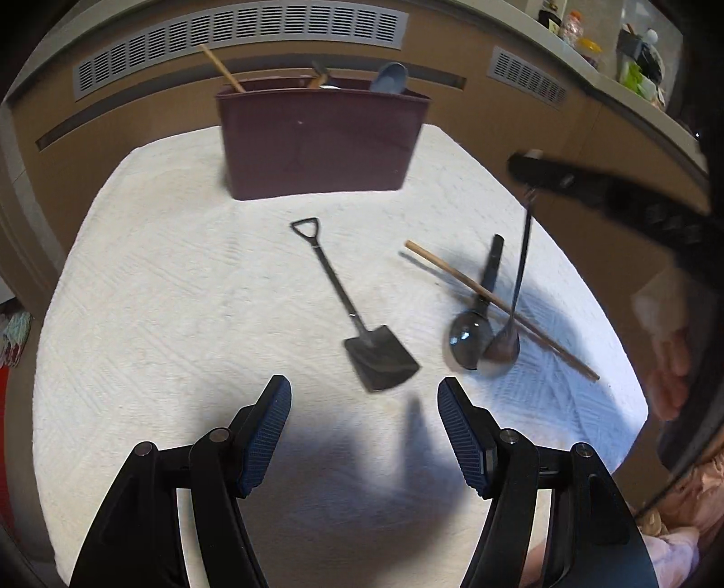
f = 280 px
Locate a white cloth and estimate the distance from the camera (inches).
(158, 294), 6 inches
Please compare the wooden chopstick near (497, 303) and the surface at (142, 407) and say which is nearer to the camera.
the surface at (142, 407)
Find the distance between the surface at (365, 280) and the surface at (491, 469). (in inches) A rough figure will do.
6 inches
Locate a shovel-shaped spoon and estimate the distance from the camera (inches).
(357, 316), 7 inches
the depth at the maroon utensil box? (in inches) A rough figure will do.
8 inches
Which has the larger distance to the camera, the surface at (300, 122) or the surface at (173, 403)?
the surface at (300, 122)
